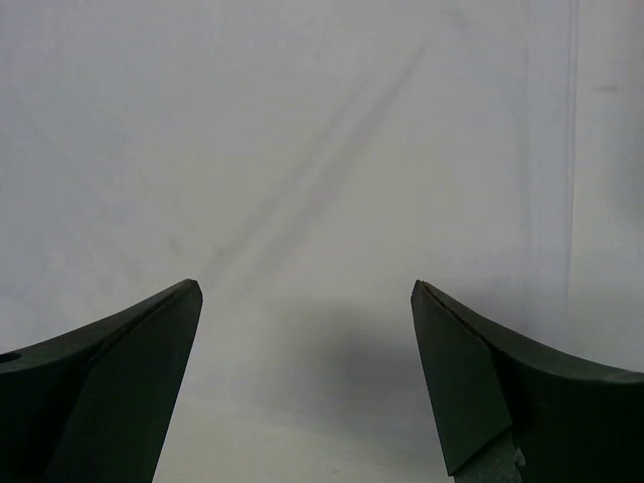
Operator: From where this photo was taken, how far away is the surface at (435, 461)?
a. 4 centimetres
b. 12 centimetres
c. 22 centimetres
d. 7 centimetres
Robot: c. 22 centimetres
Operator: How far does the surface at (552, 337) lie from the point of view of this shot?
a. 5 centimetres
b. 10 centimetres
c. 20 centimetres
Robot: c. 20 centimetres
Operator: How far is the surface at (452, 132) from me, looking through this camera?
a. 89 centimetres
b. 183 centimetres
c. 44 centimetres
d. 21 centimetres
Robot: d. 21 centimetres
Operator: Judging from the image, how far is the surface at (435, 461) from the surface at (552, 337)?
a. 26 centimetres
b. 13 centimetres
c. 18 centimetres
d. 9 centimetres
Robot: d. 9 centimetres
